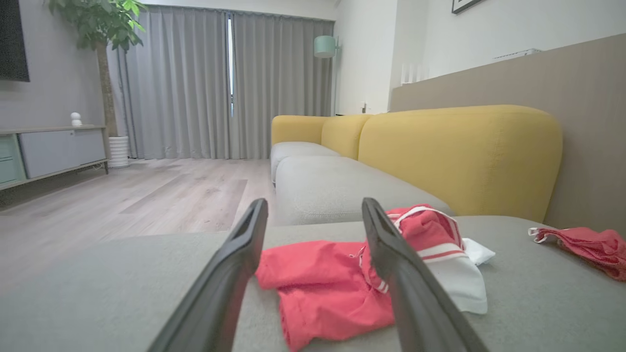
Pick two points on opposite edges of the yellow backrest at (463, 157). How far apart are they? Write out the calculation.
Real span ≈ 109.9 cm
Edges: (359, 148), (559, 166)
Span in the image = sqrt((559 - 359)^2 + (166 - 148)^2) = 201 px
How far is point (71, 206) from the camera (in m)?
1.565
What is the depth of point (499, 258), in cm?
38.4
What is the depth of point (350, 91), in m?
2.903
